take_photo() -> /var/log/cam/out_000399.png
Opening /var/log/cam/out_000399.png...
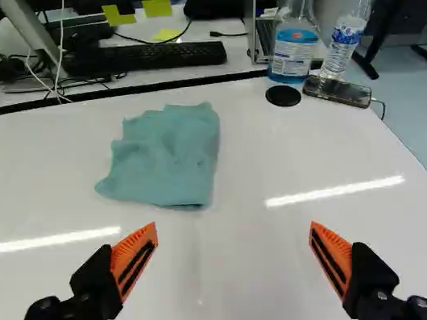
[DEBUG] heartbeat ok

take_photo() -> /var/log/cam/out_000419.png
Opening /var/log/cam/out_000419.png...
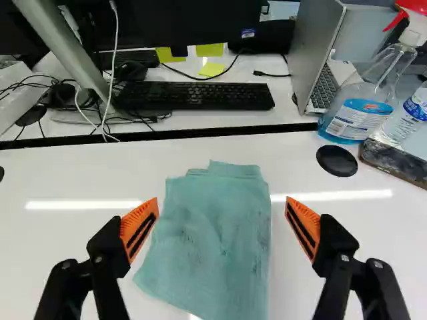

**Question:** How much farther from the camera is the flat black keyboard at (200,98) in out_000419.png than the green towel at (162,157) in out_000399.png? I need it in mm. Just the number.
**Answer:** 91

